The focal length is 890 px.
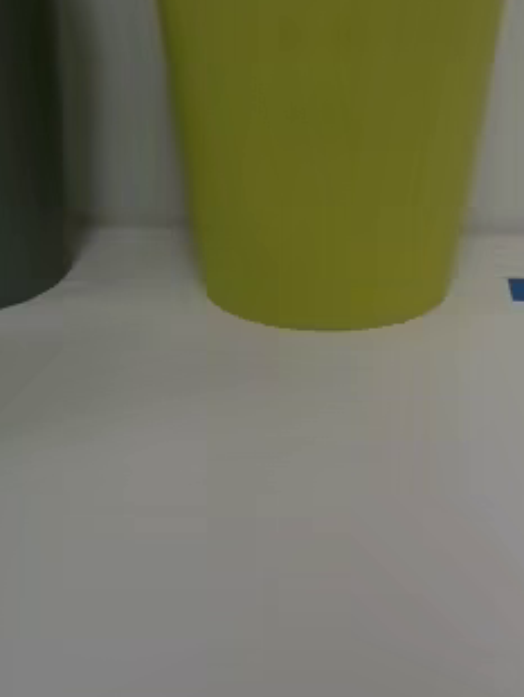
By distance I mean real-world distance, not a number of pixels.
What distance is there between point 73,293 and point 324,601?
0.323 meters

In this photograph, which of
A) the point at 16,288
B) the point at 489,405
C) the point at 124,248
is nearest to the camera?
the point at 489,405

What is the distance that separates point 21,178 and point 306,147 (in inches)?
6.82

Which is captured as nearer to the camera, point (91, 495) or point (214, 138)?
point (91, 495)

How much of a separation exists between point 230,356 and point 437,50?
185mm

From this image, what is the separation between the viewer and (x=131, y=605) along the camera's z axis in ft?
1.023

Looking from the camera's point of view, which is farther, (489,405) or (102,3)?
(102,3)

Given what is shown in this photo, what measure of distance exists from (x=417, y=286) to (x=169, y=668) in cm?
30.7

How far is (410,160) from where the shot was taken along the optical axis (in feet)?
1.576

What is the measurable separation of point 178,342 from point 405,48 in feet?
0.629

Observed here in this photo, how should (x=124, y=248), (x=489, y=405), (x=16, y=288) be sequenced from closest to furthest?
(x=489, y=405) → (x=16, y=288) → (x=124, y=248)

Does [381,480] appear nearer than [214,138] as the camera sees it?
Yes

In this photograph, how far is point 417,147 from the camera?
47.8 centimetres

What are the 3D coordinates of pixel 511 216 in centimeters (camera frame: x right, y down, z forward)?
(18.5, -9.6, 66.7)

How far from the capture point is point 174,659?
287 millimetres

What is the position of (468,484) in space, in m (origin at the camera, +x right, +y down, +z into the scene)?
(0.090, 0.059, 0.376)

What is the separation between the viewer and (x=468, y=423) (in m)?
0.423

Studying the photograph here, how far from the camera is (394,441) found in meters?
0.409

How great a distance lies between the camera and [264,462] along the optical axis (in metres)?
0.395

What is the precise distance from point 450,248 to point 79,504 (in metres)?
0.286

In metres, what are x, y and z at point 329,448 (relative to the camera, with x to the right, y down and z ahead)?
(0.031, 0.046, 0.404)

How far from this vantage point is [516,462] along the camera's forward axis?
0.391 meters

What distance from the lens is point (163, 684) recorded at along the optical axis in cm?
27.6
